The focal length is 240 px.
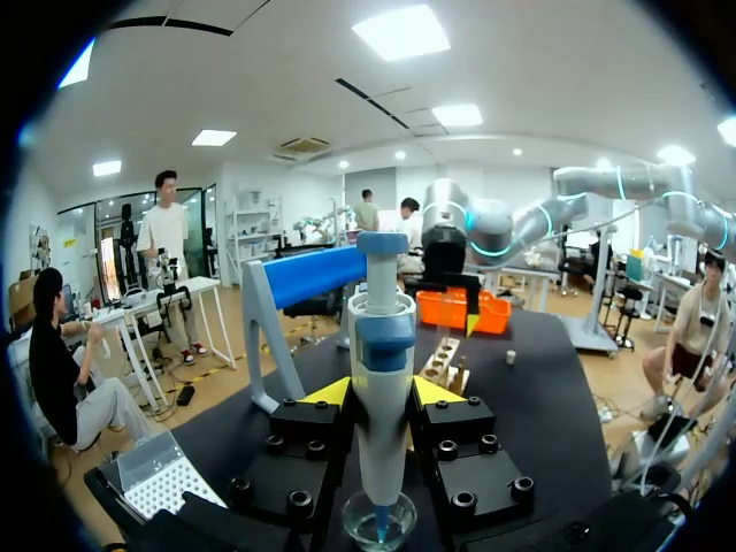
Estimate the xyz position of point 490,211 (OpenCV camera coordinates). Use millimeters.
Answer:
(235, -162, 462)

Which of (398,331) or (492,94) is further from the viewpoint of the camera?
(492,94)

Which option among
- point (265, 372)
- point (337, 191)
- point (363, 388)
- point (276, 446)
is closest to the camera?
point (276, 446)

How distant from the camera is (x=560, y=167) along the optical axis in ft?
12.315

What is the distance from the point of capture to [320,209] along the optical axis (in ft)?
19.640

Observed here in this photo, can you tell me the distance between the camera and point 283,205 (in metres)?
5.035

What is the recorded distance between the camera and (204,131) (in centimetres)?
216.7

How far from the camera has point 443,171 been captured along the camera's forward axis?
513.8 cm

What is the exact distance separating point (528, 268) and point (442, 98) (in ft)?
7.298

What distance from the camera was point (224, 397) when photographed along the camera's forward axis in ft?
4.412

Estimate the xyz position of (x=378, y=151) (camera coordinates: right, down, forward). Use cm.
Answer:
(-1.2, -265.6, 424.4)

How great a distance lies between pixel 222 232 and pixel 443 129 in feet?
14.750

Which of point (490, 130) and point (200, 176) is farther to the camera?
point (200, 176)

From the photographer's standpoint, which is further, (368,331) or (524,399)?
(524,399)

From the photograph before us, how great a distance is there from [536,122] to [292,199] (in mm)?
5154

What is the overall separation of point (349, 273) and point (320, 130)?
12.465 feet

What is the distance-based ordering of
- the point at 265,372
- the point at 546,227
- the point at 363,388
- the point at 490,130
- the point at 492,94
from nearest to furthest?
the point at 363,388
the point at 546,227
the point at 265,372
the point at 492,94
the point at 490,130

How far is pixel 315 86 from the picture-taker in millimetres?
1900

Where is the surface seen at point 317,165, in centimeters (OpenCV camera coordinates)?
(-140.9, -280.4, 497.8)

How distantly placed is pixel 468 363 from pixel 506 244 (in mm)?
289

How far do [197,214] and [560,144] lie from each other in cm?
750.4

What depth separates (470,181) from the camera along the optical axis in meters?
4.801

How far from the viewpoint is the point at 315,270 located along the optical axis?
1.276 feet
